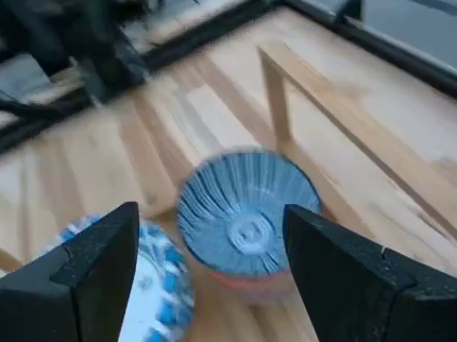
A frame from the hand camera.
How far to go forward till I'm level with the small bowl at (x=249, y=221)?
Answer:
approximately 20.6 centimetres
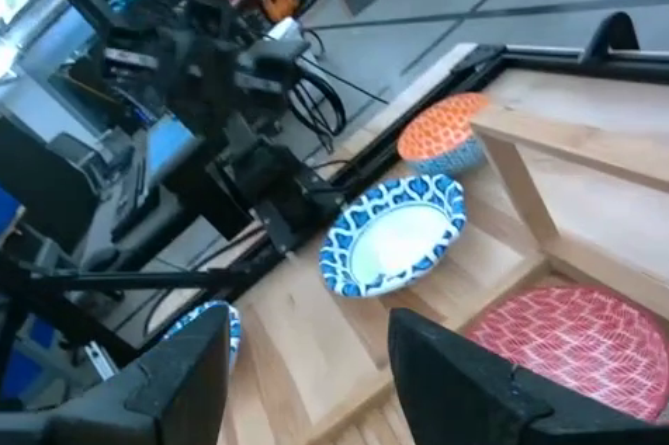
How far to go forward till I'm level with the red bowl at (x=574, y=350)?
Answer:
approximately 14.6 centimetres
